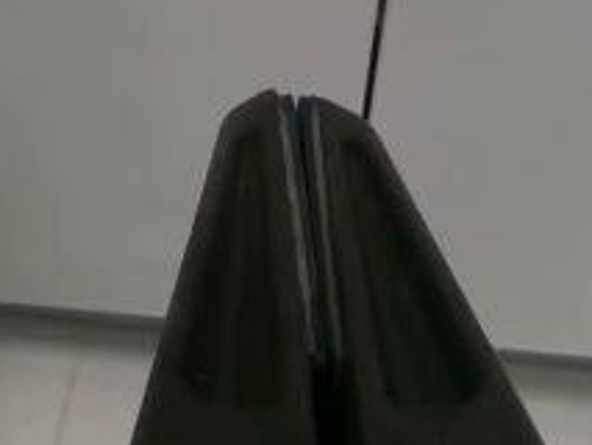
Of the surface at <532, 326> and the surface at <440, 157>, which is a longer way from the camera?
the surface at <532, 326>
Of the surface at <590, 268> and the surface at <84, 104>, which is a longer way from the camera?
the surface at <590, 268>
depth of the surface at <412, 93>
No need to be exact.
19 in
Q: distance between the surface at <532, 326> and the surface at <20, 126>? No need to be exact.
15 in
distance camera the surface at <462, 171>
No need to be exact.
21 in
If you measured straight from the surface at <412, 93> to the surface at <590, 268> with a ruler, what would you get? No need to be exact.
8 in
